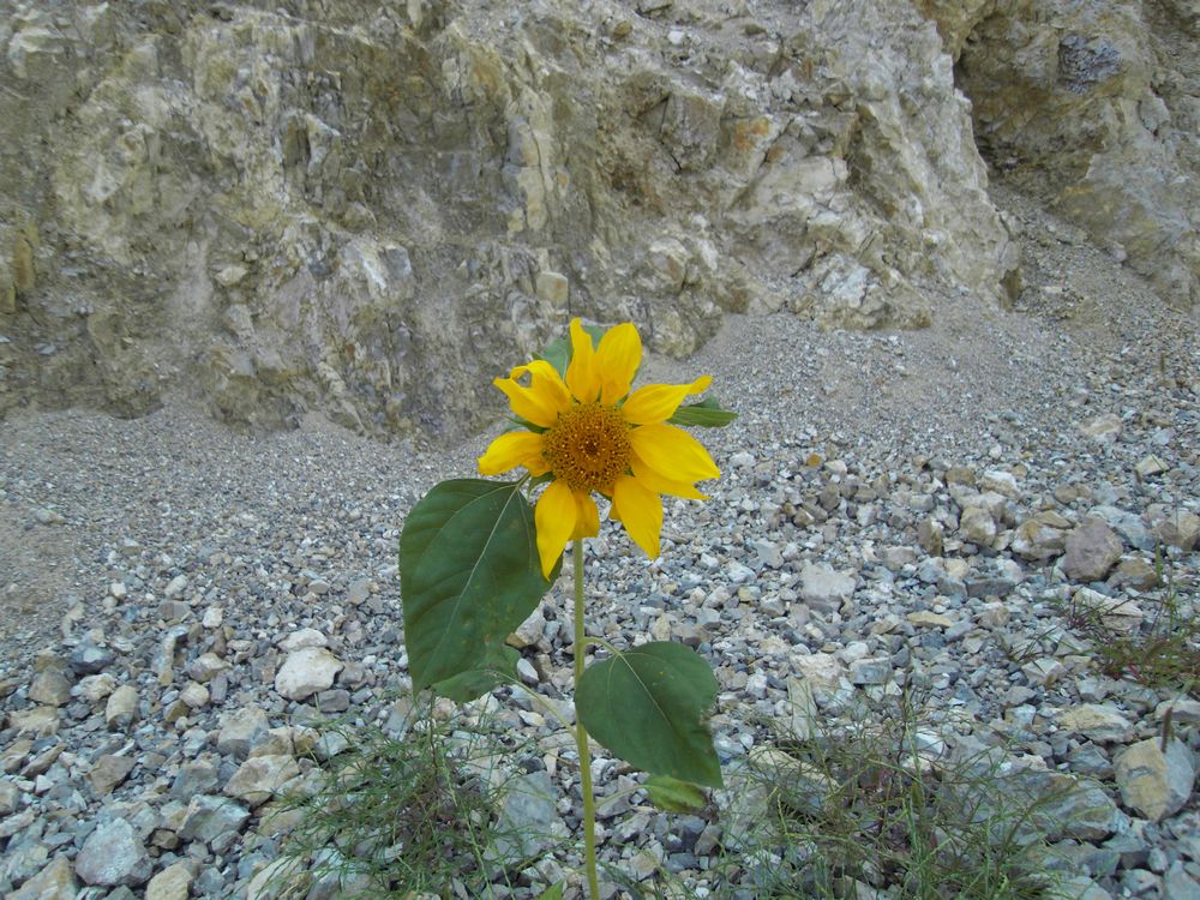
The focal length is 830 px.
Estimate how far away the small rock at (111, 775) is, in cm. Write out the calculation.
Endpoints: (94, 792), (132, 756)
Physical size ≈ 8.4 cm
Apparent size = √((132 - 94)² + (792 - 756)²) = 52 px
Distance = focal length × physical size / apparent size = 830 × 8.4 / 52 = 134.1 cm
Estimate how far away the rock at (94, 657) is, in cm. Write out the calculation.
Endpoints: (68, 659), (114, 659)
Physical size ≈ 8.4 cm
Apparent size = 114 - 68 = 46 px
Distance = focal length × physical size / apparent size = 830 × 8.4 / 46 = 151.6 cm
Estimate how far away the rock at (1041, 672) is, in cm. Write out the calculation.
Endpoints: (1021, 669), (1066, 669)
Physical size ≈ 9.5 cm
Apparent size = 1066 - 1021 = 45 px
Distance = focal length × physical size / apparent size = 830 × 9.5 / 45 = 175.2 cm
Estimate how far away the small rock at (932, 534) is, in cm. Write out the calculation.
Endpoints: (930, 517), (930, 555)
Physical size ≈ 10.6 cm
Apparent size = 555 - 517 = 38 px
Distance = focal length × physical size / apparent size = 830 × 10.6 / 38 = 231.5 cm
